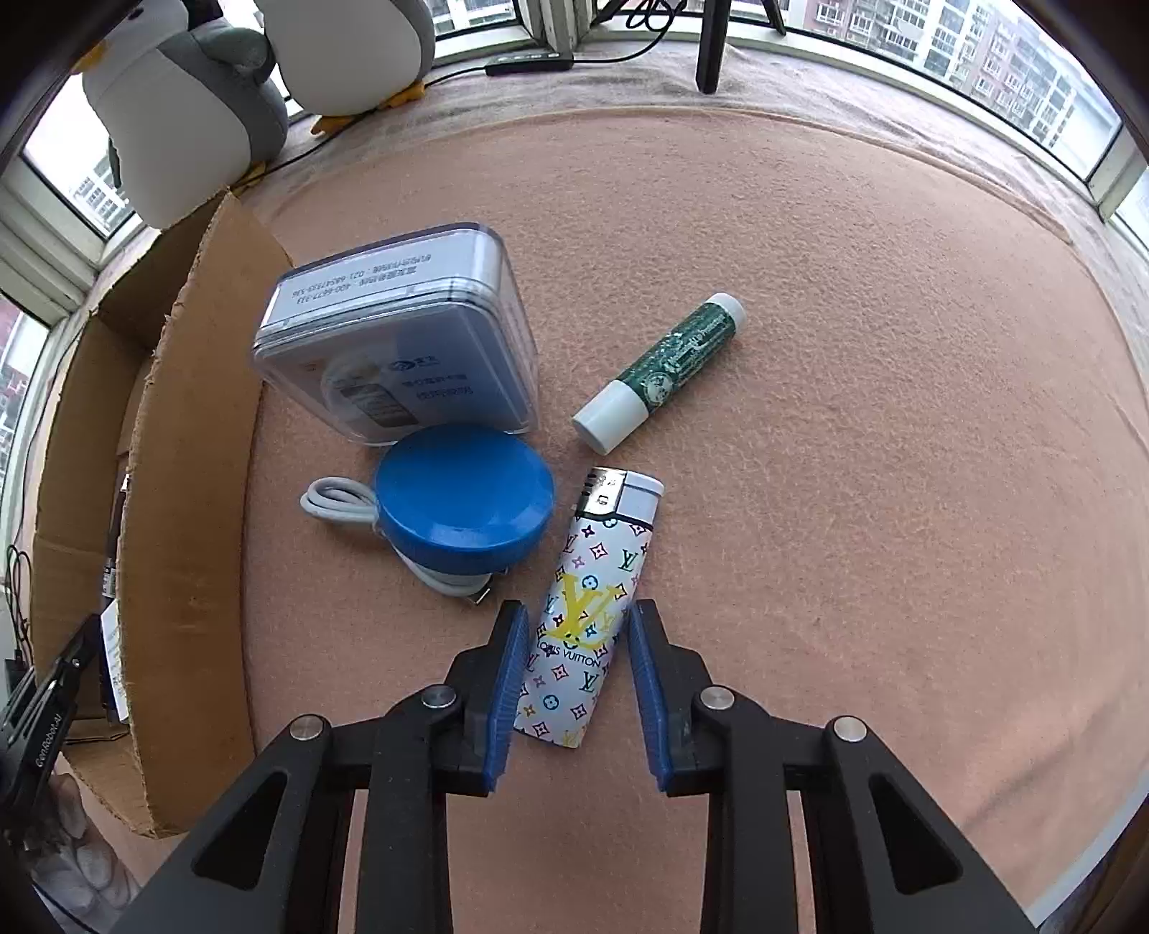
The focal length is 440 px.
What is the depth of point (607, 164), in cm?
17.7
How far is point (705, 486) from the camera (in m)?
0.135
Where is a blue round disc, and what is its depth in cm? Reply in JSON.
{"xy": [463, 495], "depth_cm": 11.4}
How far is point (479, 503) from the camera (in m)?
0.114
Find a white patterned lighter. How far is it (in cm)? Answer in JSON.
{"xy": [582, 611], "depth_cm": 11.6}
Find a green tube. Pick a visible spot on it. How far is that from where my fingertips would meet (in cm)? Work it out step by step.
Where the fingertips would meet: pixel (580, 620), depth ≈ 12.9 cm
Green tube: pixel (661, 370), depth ≈ 12.9 cm
Forward = object depth − fingertip depth = 12.9 − 12.9 = 0.0 cm
Right of the fingertips ≈ 2.5 cm
Down from the fingertips ≈ -7.5 cm
Total distance = √(forward² + right² + down²) = √(0.0² + 2.5² + (-7.5)²) = 7.9 cm
